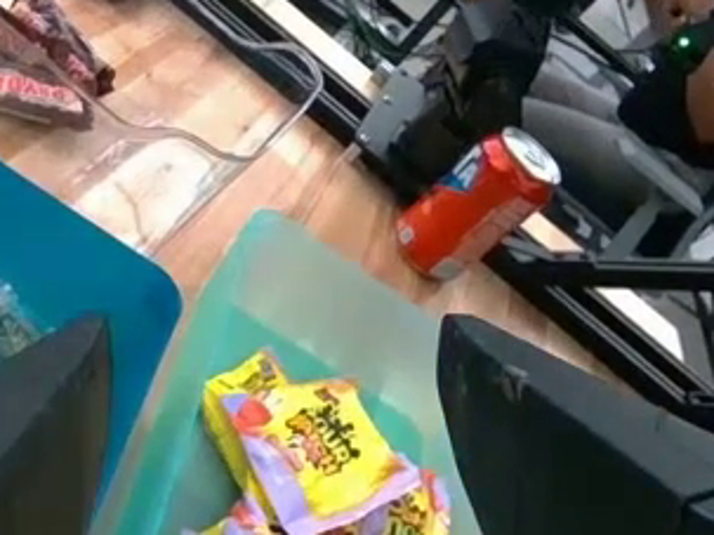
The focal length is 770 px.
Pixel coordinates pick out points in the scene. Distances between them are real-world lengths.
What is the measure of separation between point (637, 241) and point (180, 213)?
1.802 metres

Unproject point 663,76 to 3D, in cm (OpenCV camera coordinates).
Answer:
(72.3, -46.4, 197.0)

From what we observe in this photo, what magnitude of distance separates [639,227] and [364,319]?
5.778ft

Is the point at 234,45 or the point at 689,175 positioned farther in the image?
the point at 689,175

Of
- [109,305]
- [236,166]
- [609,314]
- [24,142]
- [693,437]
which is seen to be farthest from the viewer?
[609,314]

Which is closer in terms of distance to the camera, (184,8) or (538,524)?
(538,524)

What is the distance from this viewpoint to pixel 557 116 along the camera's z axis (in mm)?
2063

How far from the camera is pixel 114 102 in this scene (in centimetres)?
50.8

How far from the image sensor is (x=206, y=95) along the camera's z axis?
58.9 cm

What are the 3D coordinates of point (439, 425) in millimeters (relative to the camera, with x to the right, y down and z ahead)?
(49, 100, 510)

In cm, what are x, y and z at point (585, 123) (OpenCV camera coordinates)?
(56.8, -37.1, 206.1)

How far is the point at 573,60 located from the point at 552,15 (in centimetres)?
148.6

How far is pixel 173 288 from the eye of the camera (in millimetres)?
339

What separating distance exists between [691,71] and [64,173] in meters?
1.811

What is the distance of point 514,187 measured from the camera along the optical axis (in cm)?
57.0

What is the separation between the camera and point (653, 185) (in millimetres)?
2019

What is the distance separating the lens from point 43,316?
34.9 centimetres

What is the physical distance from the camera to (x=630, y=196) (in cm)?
208.2

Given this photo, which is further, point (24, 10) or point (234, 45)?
point (234, 45)

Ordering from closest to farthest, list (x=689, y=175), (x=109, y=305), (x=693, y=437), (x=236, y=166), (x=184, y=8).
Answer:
(x=693, y=437), (x=109, y=305), (x=236, y=166), (x=184, y=8), (x=689, y=175)

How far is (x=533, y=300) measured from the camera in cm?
72.6

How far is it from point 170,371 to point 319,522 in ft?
0.349

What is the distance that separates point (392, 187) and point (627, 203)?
1549 mm
